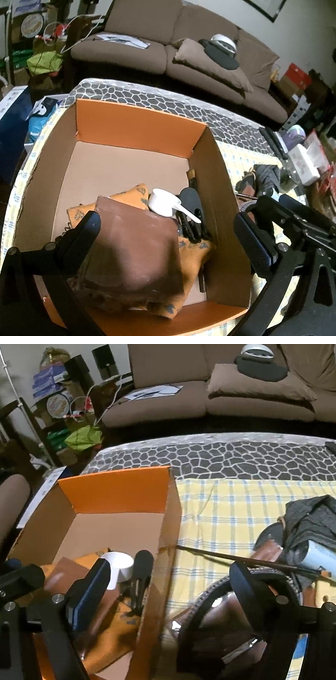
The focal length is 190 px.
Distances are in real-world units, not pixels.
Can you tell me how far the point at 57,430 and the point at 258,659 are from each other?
183.1 centimetres

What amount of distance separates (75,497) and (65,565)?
0.150 metres

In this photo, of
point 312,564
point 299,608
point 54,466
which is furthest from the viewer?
point 54,466

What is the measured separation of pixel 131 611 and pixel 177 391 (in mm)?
1048

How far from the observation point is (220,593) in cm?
17.7

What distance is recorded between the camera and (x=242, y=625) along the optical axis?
16.4 cm

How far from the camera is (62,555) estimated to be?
30.6 centimetres

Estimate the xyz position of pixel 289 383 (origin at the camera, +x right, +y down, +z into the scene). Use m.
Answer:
(0.584, -0.616, 0.584)

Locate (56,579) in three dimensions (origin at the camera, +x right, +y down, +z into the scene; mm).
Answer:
(-157, 95, 216)

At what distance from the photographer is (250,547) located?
0.810 feet

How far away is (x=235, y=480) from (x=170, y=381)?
125.1cm

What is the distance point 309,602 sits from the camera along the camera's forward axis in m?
0.164

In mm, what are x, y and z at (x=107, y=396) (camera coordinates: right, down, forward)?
(-388, -732, 965)

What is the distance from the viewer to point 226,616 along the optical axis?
170 millimetres

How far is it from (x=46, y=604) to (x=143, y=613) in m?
0.082

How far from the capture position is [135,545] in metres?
0.288

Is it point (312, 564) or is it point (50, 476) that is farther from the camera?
point (50, 476)

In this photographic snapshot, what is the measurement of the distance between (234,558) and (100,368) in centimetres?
184.2

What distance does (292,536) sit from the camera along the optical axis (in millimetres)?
190

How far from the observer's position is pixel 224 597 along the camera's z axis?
0.177 metres

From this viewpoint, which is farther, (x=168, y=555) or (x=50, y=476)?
(x=50, y=476)

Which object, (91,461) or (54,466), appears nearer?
(91,461)

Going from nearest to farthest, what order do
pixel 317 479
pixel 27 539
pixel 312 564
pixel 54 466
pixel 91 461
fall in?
pixel 312 564, pixel 27 539, pixel 317 479, pixel 91 461, pixel 54 466
